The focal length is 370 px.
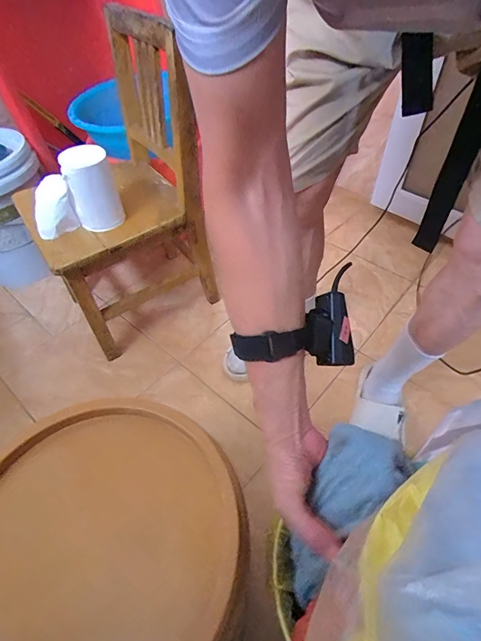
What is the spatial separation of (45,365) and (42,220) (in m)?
0.376

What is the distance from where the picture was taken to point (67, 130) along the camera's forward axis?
4.016ft

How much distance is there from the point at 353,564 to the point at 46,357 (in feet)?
2.857

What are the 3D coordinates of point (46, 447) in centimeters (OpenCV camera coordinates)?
(-21.7, 14.3, 41.1)

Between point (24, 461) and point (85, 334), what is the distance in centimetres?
58.7

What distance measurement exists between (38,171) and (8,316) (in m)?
0.411

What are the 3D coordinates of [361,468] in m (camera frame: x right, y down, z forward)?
(0.109, 0.134, 0.331)

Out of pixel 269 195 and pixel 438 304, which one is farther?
pixel 438 304

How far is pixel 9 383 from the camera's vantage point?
2.776ft

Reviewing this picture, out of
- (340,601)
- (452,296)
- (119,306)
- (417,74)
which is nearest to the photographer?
(340,601)

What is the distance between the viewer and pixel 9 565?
34.5 cm

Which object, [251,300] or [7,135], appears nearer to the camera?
[251,300]

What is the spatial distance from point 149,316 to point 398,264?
771 mm

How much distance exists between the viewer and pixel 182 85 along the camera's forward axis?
59.1cm

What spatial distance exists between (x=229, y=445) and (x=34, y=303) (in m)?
0.707

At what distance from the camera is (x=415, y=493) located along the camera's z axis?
25.1cm

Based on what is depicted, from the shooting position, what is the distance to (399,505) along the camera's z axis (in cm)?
24.9

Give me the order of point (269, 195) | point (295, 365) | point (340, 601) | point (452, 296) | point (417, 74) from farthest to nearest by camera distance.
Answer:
1. point (452, 296)
2. point (417, 74)
3. point (295, 365)
4. point (269, 195)
5. point (340, 601)

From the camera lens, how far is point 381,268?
1057mm

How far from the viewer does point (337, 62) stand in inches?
16.24

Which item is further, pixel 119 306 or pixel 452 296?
pixel 119 306

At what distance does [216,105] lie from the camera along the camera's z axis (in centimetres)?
23.9

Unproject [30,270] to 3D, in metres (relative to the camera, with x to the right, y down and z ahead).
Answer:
(-0.620, -0.149, 1.082)
